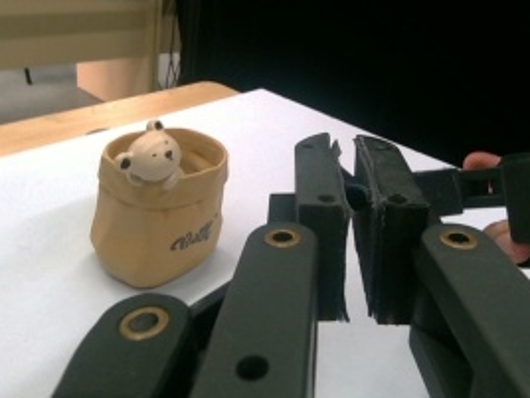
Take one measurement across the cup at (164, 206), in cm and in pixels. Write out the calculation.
Physical size ≈ 7.5 cm
Opposite edges: (97, 198), (220, 214)
Size in pixels = √((220 - 97)² + (214 - 198)²) = 124 px
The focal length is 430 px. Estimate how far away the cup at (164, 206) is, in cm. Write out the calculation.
Distance from the camera = focal length × physical size / size in pixels = 430 × 7.5 / 124 = 26.0 cm
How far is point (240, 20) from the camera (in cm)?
133.9
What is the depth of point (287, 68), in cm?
124.8
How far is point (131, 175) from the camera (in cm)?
23.1
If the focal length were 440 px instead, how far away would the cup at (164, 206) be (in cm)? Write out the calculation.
Distance from the camera = focal length × physical size / size in pixels = 440 × 7.5 / 124 = 26.6 cm
